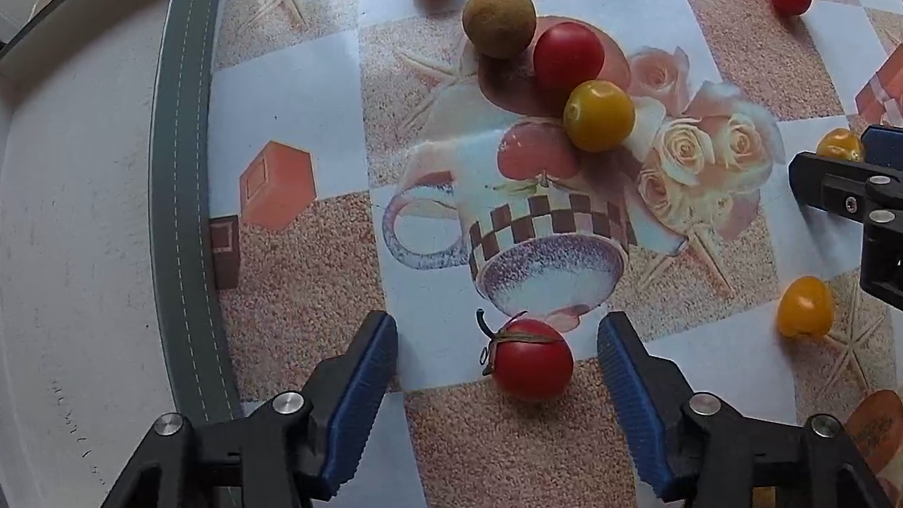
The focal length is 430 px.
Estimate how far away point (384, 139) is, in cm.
13.6
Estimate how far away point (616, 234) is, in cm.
13.0
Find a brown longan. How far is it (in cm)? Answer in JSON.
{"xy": [499, 21], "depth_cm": 12.4}
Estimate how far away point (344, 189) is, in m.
0.132
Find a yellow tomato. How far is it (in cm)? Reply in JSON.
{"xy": [598, 115], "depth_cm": 12.0}
